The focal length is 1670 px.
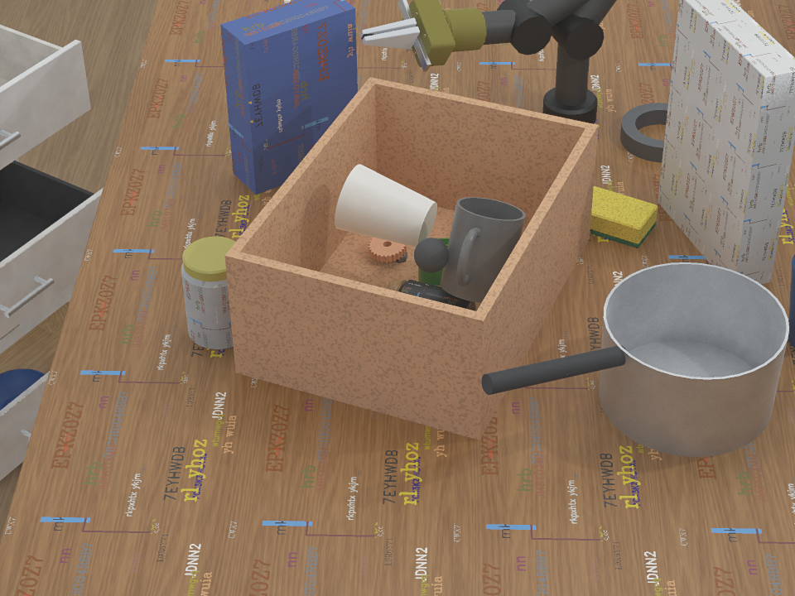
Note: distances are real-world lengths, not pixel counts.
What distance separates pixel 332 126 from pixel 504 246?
29.0 cm

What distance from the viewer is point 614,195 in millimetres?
2141

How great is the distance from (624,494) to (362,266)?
0.487 meters

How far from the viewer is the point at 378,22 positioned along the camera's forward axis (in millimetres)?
2558

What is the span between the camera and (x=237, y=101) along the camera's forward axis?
2145 mm

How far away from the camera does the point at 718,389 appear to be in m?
1.750

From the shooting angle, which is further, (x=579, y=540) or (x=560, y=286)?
(x=560, y=286)

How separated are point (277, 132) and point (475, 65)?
1.363 ft

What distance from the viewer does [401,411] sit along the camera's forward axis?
1.860m

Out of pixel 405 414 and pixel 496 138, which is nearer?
pixel 405 414

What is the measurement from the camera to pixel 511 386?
5.612 ft

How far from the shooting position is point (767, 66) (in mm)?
1864

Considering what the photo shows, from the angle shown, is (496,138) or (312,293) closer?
(312,293)

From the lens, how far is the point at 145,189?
7.272 feet

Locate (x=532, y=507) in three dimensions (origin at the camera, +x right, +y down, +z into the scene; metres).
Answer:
(0.142, 0.221, 1.757)

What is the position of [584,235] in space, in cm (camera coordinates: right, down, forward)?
(23.3, -7.8, 209.1)

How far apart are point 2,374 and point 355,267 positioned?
126.5cm
